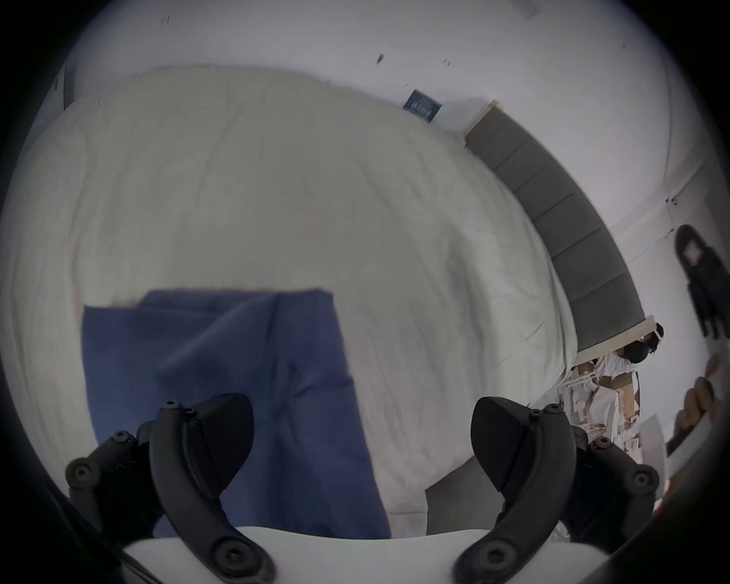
How far is the surface at (424, 152) from me, looking through this camera?
1. 23.2 cm
2. 10.8 cm
3. 105.9 cm
4. 49.5 cm
4
How much distance separates the camera from the surface at (324, 405)?
1. 11.4 cm
2. 16.4 cm
3. 34.1 cm
4. 23.7 cm
2
camera to the surface at (212, 149) distance pls
1. 28.2 cm
2. 20.1 cm
3. 14.3 cm
2
From the surface at (445, 112), how far is the surface at (449, 311)?
1. 42.6 cm
2. 69.8 cm
3. 26.1 cm
4. 114.2 cm
4
Please tell me the depth of the surface at (267, 268) as seen from the camera.
1. 11.9 cm
2. 18.9 cm
2
Camera-to-surface at (445, 112) range?
1. 249.3 cm
2. 118.4 cm
3. 81.6 cm
4. 171.8 cm
3
Which of the surface at (288, 179) or the surface at (449, 311) is the shorter distance from the camera?
1. the surface at (288, 179)
2. the surface at (449, 311)
1
